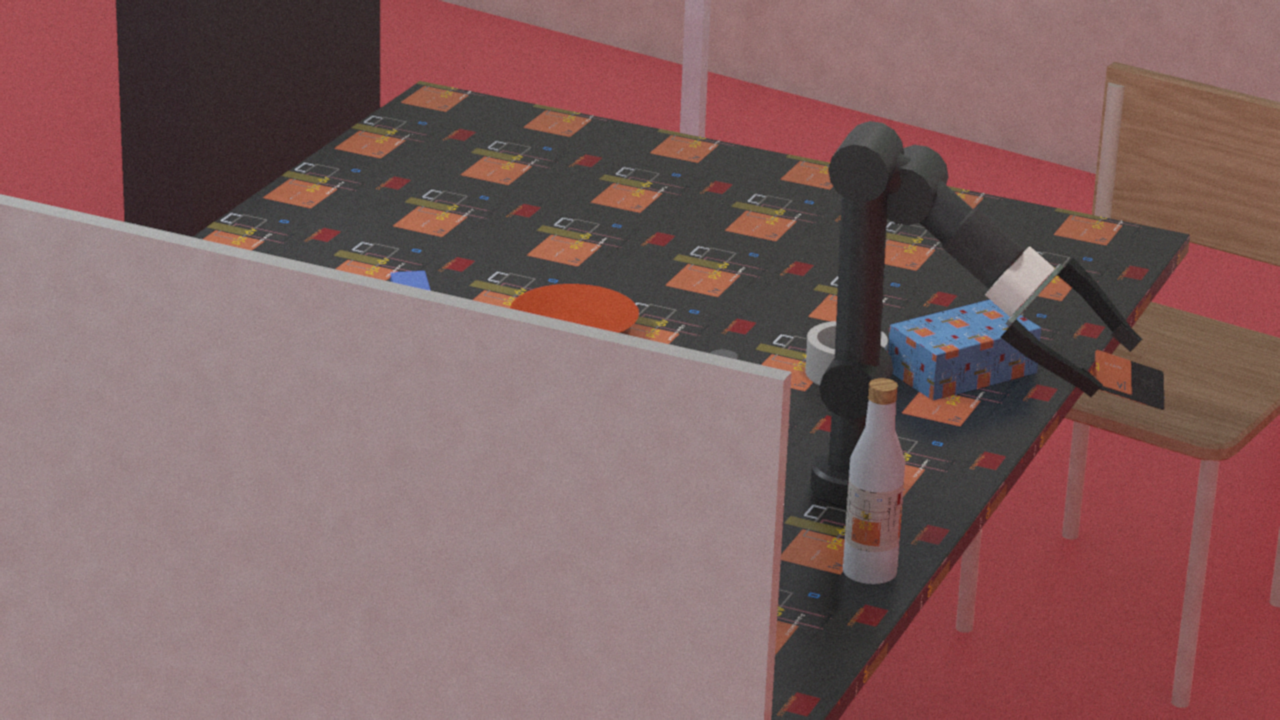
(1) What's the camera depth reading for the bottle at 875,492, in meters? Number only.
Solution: 3.57
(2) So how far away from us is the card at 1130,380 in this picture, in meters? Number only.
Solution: 3.64
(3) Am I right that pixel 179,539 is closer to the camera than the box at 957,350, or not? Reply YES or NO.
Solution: YES.
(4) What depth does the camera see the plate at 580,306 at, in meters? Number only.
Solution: 4.23
